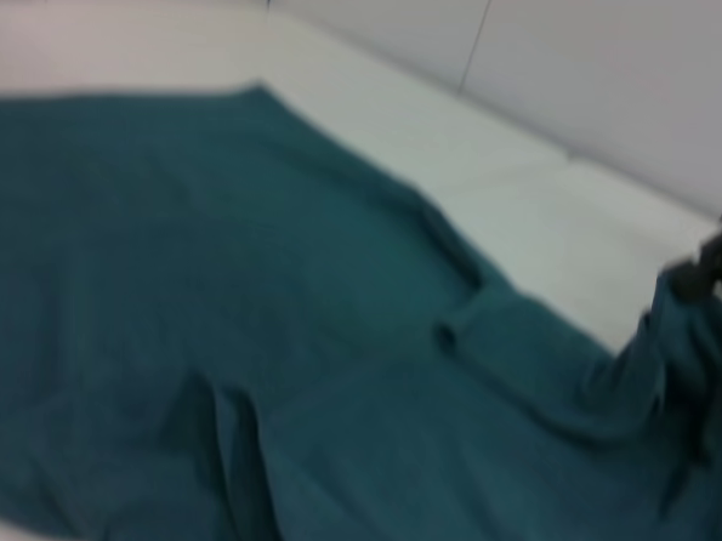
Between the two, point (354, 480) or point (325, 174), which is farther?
point (325, 174)

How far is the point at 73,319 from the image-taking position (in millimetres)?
418

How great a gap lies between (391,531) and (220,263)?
234 millimetres

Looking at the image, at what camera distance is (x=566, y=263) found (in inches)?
25.73

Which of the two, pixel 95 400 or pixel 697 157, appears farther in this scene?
pixel 697 157

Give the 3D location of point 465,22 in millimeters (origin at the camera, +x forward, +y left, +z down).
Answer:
(1010, -141, -335)

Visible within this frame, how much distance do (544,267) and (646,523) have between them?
10.95 inches

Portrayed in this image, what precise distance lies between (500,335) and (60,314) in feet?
0.937

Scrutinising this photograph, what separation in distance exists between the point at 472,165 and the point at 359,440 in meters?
0.487

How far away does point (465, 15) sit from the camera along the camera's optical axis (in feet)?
3.306

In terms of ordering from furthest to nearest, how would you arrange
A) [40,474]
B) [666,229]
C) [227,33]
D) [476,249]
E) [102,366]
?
[227,33]
[666,229]
[476,249]
[102,366]
[40,474]

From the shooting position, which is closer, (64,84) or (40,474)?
(40,474)

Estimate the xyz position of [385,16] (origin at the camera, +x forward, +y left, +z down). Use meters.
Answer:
(1.094, -0.035, -0.373)

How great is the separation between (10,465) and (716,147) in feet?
2.585

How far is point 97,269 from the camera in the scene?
46.7 centimetres

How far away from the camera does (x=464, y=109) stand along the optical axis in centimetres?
98.8

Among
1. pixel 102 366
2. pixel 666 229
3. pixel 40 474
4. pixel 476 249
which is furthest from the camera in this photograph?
pixel 666 229

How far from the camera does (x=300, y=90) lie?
887 mm

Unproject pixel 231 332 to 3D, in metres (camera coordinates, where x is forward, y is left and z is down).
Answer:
(0.445, 0.078, 0.038)

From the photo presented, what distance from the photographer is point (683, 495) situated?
42.0cm

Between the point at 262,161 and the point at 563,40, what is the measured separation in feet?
1.523

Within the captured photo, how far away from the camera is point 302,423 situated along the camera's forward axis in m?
0.391

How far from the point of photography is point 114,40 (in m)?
0.870
